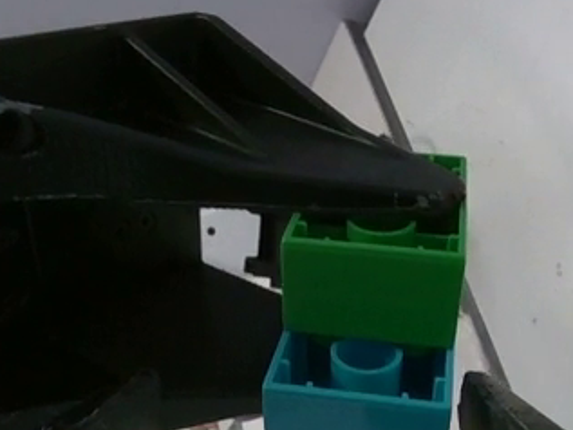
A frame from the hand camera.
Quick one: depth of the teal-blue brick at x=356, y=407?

Looks like 114 millimetres.

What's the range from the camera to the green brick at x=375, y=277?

The green brick at x=375, y=277 sits about 121 millimetres away.

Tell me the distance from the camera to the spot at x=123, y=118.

Maybe 157 millimetres.

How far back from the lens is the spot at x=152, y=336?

172 millimetres.

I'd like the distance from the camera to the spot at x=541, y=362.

The camera is 459 millimetres from the spot at x=541, y=362.

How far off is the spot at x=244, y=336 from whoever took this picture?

171 millimetres, roughly.

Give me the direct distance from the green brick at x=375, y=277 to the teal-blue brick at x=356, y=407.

They're about 22 millimetres apart.

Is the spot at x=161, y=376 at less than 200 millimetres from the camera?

yes

